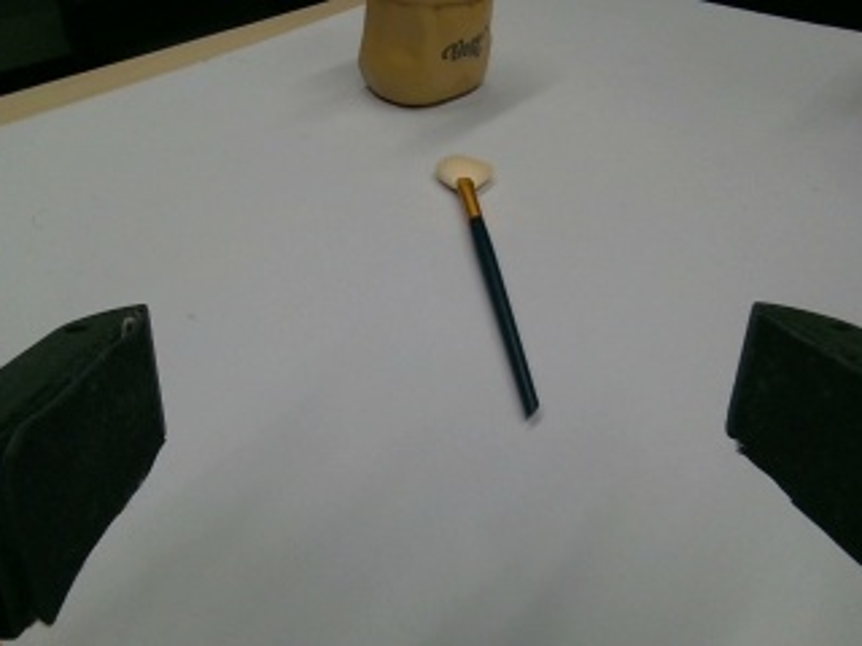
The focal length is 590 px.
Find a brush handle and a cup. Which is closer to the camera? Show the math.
Brush handle: at (486, 251), depth: about 25.3 cm
Cup: at (426, 44), depth: about 33.6 cm
Comparison: 25.3 < 33.6
Answer: brush handle
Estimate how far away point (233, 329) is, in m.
0.23
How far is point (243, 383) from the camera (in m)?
0.21
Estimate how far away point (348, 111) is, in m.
0.36
